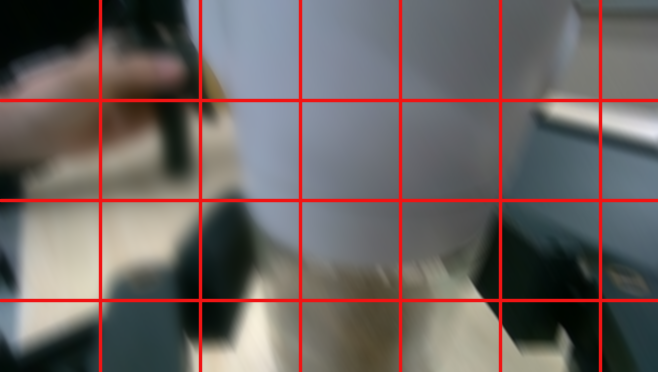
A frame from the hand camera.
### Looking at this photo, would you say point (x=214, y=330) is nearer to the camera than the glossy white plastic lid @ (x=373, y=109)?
no

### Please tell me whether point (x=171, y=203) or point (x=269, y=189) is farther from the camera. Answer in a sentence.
Point (x=171, y=203) is further.

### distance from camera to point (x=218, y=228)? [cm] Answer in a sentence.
It's about 7.8cm away.

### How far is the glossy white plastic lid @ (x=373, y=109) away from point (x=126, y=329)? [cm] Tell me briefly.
Close to 5.3cm.

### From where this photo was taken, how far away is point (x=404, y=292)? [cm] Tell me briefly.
6.9cm, roughly.

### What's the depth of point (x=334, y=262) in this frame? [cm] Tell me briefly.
Looks like 6.6cm.

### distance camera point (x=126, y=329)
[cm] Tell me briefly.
5.5cm.

